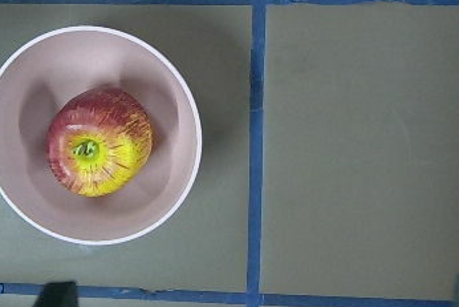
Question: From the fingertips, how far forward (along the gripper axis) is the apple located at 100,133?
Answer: 24.4 cm

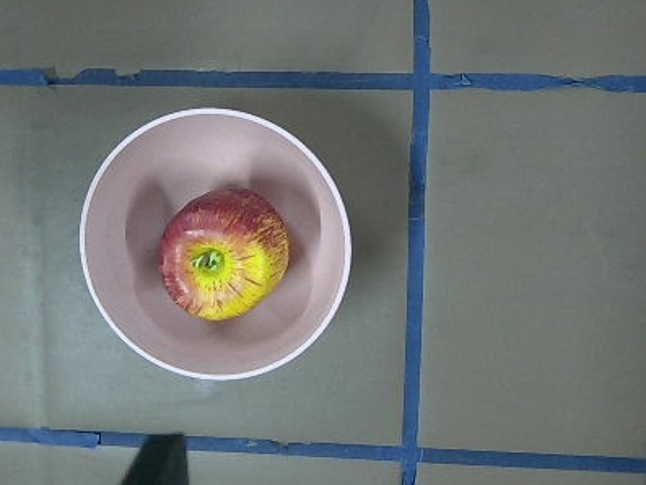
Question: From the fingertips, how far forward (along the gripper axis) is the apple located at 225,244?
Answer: 24.2 cm

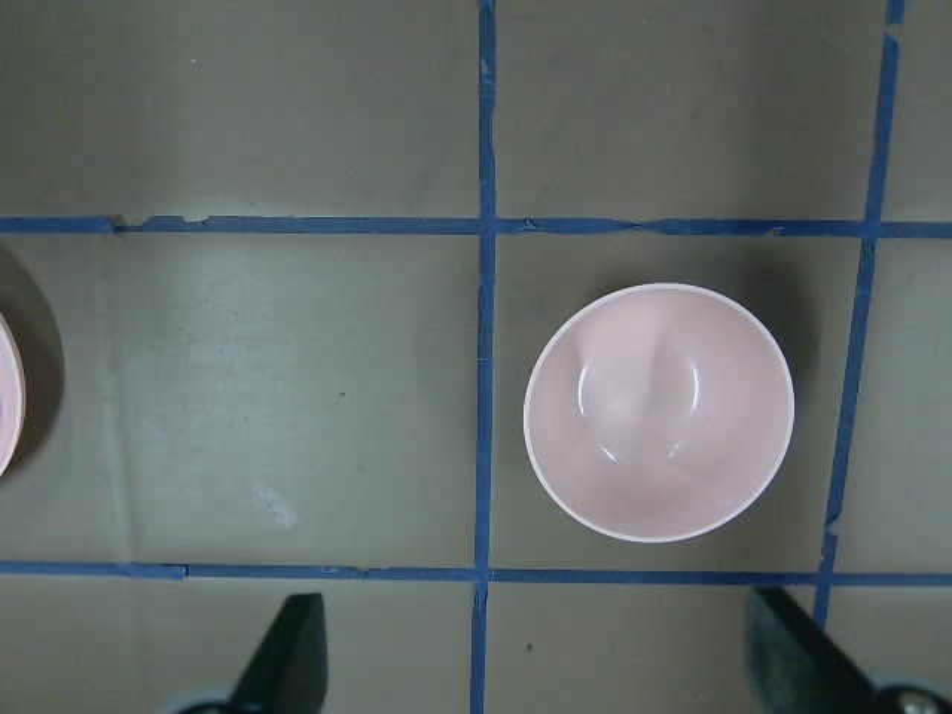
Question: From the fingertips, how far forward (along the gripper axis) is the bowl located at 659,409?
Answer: 28.8 cm

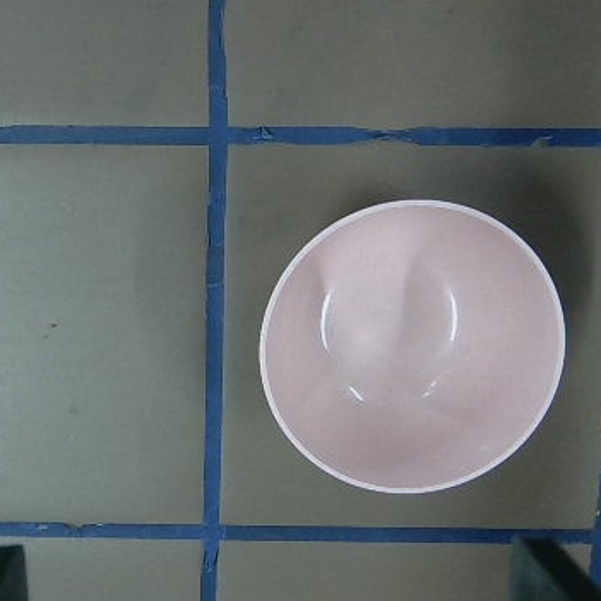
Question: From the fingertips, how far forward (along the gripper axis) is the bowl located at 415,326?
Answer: 29.3 cm

